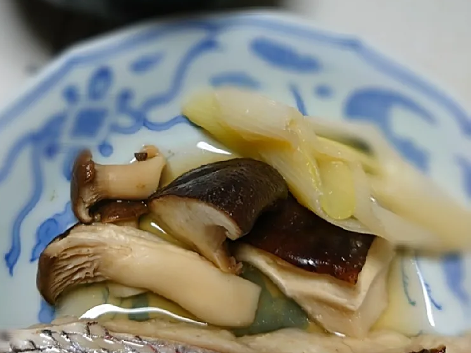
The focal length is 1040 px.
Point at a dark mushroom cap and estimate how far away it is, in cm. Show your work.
Pixel: (218, 204)
Edge pixels: (165, 225), (282, 177)
Size in pixels = sqrt((282 - 165)^2 + (225 - 177)^2) = 126 px
Real size ≈ 3.3 cm
Depth = focal length * real size / size in pixels = 1040 * 3.3 / 126 = 27.2 cm
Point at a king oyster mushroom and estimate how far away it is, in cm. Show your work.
Pixel: (145, 272)
Edge pixels: (45, 250), (258, 300)
Size in pixels = sqrt((258 - 45)^2 + (300 - 250)^2) = 219 px
Real size ≈ 5.9 cm
Depth = focal length * real size / size in pixels = 1040 * 5.9 / 219 = 28.0 cm
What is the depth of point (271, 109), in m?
0.288
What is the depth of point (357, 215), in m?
0.279
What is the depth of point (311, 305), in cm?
28.0
